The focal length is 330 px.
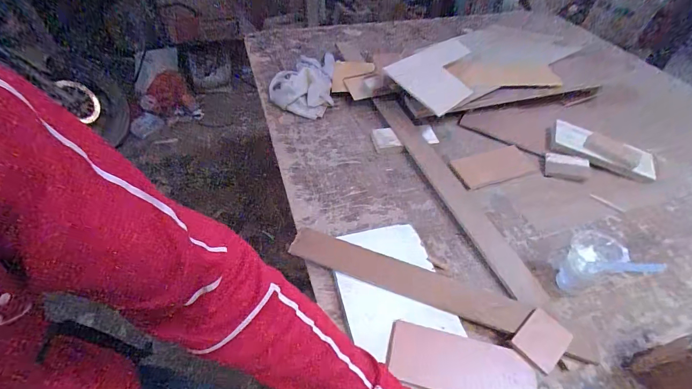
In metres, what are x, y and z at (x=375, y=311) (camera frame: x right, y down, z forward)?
(0.043, 0.170, 0.486)

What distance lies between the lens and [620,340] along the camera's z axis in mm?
491

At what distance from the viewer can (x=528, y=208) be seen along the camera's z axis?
66.3 centimetres

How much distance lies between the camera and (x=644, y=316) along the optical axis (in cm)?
51.7

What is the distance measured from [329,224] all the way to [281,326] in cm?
31.2

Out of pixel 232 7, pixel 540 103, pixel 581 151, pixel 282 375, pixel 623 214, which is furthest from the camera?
pixel 232 7

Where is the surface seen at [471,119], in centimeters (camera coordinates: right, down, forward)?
(30.9, -18.4, 82.1)

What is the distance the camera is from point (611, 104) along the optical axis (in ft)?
3.054

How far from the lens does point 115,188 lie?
0.224 m

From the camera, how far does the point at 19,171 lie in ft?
0.643

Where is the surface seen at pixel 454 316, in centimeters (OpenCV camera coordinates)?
(15.4, 17.4, 47.6)

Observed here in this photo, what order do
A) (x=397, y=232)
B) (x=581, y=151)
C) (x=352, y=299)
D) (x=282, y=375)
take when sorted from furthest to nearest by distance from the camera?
1. (x=581, y=151)
2. (x=397, y=232)
3. (x=352, y=299)
4. (x=282, y=375)

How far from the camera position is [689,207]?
2.232 ft

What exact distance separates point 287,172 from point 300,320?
1.407 feet

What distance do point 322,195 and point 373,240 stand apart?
0.515ft

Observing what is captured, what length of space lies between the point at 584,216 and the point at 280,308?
0.627 metres

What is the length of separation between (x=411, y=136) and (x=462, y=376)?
1.680 ft

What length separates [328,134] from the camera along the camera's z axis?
79.1 centimetres

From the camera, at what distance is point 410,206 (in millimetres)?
651

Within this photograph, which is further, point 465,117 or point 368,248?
point 465,117

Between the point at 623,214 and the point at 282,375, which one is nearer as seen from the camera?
the point at 282,375

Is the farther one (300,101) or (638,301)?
(300,101)

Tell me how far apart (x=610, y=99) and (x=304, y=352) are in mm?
1082
